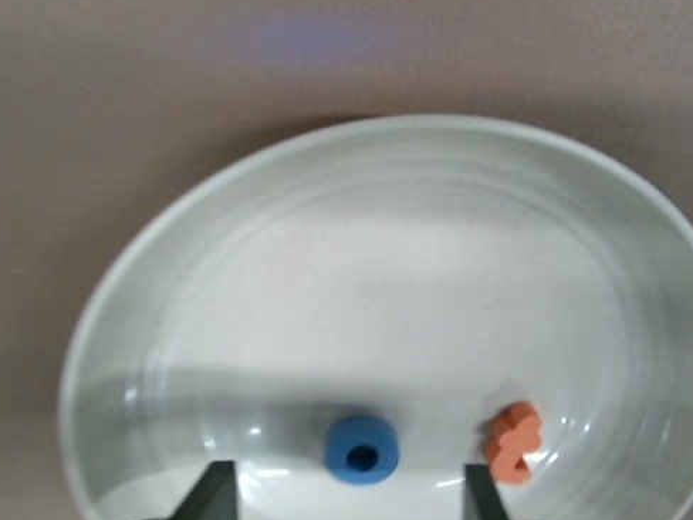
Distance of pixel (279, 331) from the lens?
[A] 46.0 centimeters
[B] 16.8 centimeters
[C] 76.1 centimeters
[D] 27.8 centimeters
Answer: [B] 16.8 centimeters
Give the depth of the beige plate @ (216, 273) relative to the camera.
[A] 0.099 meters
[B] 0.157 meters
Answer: [B] 0.157 meters
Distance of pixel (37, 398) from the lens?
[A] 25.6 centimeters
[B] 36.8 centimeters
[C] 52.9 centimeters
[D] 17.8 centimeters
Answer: [D] 17.8 centimeters
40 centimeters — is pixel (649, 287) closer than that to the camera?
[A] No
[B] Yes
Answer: [B] Yes
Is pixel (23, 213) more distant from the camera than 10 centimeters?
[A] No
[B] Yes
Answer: [B] Yes
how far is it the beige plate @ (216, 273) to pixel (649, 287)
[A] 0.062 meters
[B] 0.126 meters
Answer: [B] 0.126 meters
